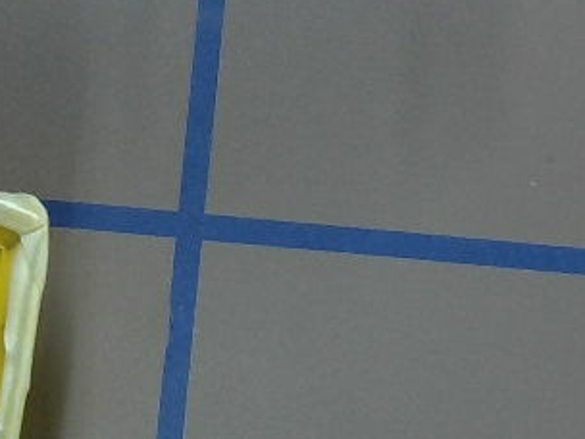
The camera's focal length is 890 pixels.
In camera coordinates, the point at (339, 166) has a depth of 34 centimetres.
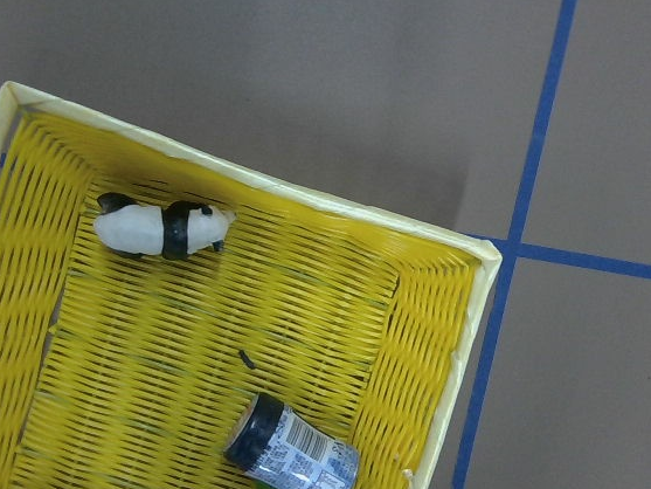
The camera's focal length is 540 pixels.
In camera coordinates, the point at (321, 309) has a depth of 37 centimetres.
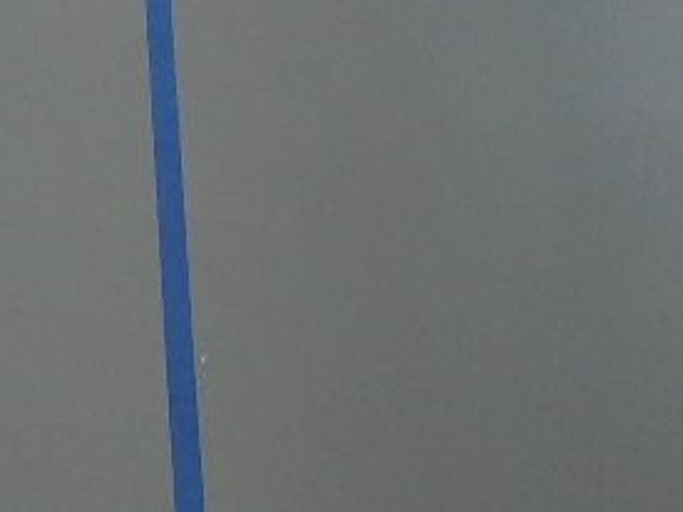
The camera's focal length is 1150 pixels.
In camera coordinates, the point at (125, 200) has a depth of 42 centimetres.
